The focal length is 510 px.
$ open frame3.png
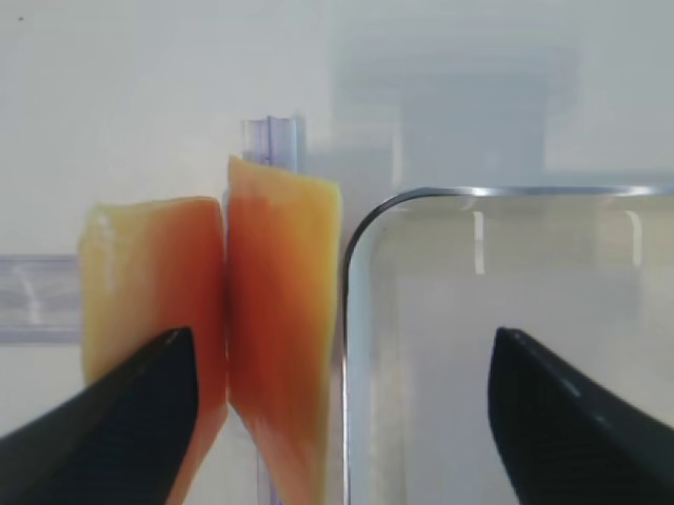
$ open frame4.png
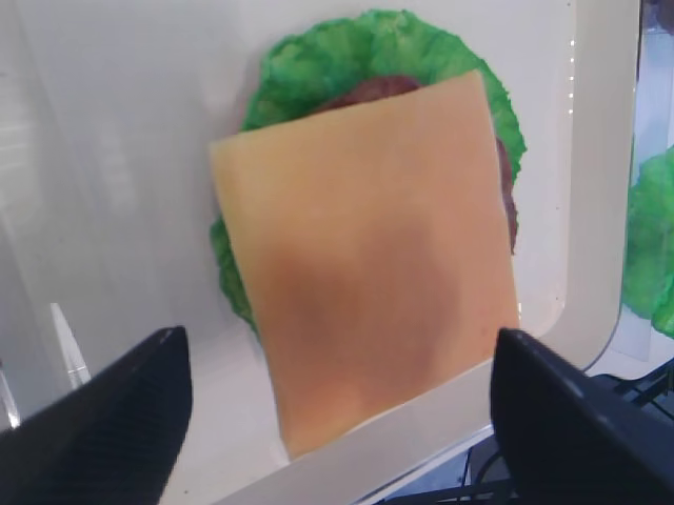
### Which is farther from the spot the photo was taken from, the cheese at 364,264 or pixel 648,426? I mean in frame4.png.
The cheese at 364,264

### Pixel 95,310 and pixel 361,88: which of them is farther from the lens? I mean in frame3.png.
Pixel 361,88

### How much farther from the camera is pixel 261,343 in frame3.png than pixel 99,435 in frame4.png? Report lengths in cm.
7.0 cm

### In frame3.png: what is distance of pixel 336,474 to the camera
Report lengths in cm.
20.7 cm

